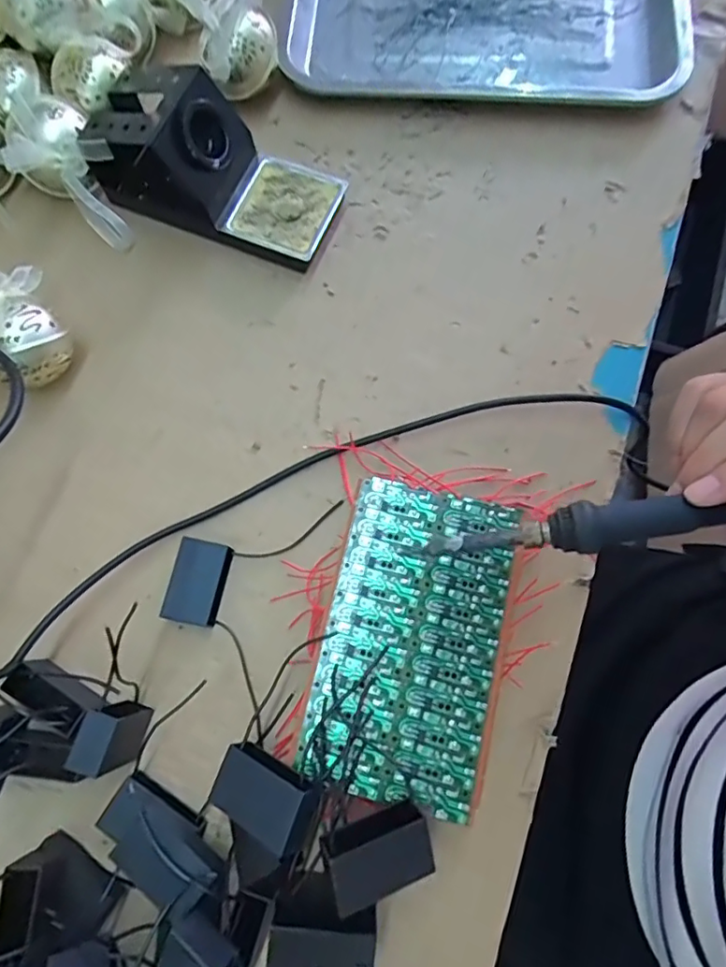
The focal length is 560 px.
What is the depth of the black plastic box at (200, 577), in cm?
33.7
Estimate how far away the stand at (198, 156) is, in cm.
37.9
